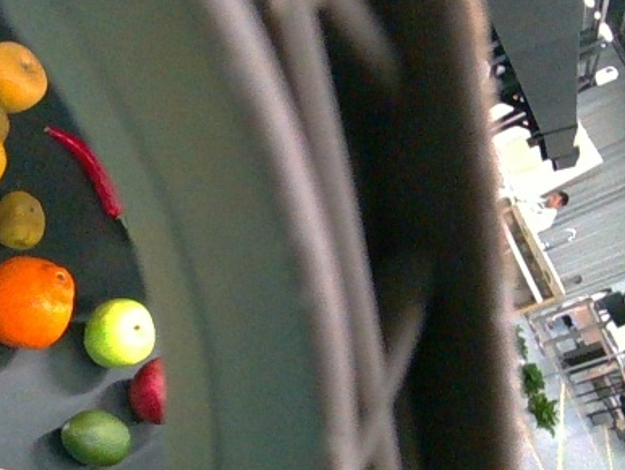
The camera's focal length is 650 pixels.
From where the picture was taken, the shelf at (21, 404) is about 0.585m away.
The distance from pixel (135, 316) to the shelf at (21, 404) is 0.168m.
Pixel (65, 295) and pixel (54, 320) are 0.026m apart.
